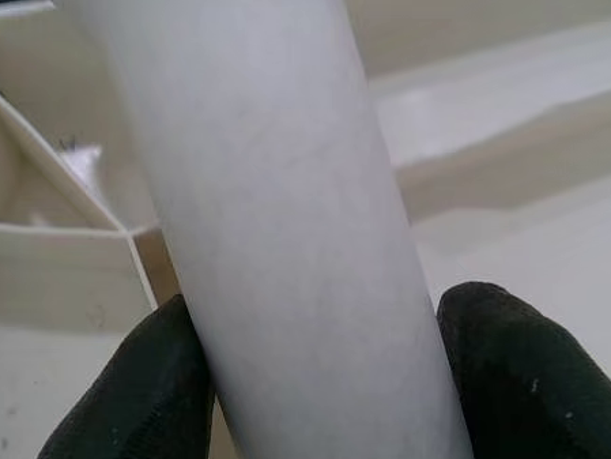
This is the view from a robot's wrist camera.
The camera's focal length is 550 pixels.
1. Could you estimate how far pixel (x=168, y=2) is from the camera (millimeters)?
Maybe 69 millimeters.
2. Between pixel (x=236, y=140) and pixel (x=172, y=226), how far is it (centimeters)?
~1.6 centimeters
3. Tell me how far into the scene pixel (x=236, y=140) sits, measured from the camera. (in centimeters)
It's 7.0 centimeters away.
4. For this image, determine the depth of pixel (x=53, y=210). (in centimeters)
12.3 centimeters, roughly.
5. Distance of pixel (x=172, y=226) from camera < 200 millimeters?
yes
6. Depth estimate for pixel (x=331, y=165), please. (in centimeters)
I'd say 7.2 centimeters.
